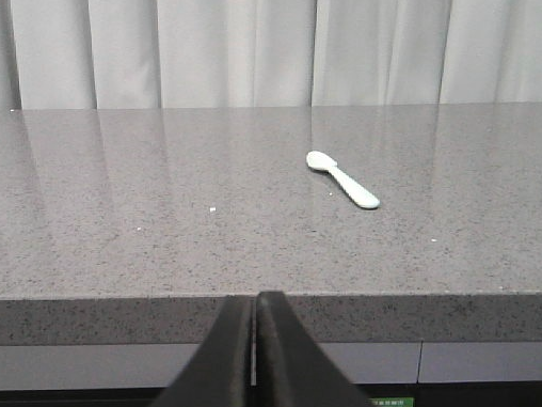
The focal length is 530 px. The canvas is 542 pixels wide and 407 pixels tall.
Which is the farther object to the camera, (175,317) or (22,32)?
(22,32)

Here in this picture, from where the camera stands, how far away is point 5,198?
54.2 centimetres

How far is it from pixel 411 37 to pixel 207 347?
3.019 feet

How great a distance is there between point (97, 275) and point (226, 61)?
2.073 ft

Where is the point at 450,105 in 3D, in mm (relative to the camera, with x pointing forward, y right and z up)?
(949, 314, 172)

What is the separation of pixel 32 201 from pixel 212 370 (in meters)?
0.507

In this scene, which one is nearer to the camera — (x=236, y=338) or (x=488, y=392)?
(x=236, y=338)

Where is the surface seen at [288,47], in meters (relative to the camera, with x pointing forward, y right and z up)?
(0.929, 0.030, 0.272)

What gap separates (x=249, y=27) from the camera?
915 mm

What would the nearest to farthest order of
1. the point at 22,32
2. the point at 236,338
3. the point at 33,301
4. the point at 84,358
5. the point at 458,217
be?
the point at 236,338
the point at 33,301
the point at 84,358
the point at 458,217
the point at 22,32

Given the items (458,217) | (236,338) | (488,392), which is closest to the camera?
(236,338)

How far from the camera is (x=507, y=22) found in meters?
0.913

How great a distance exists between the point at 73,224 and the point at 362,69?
638mm

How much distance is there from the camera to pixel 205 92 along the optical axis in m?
0.955

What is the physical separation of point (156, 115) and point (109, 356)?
22.48 inches

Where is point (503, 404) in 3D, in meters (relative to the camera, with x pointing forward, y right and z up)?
(0.425, 0.179, -0.155)

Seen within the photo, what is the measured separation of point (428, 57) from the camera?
94.3 cm

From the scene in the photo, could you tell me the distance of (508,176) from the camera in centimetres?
59.4

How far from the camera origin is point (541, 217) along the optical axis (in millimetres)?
490

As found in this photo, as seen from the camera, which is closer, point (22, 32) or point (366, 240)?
point (366, 240)

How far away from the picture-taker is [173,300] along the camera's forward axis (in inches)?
14.53

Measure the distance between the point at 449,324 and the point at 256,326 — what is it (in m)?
0.308

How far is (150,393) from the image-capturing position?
410 millimetres
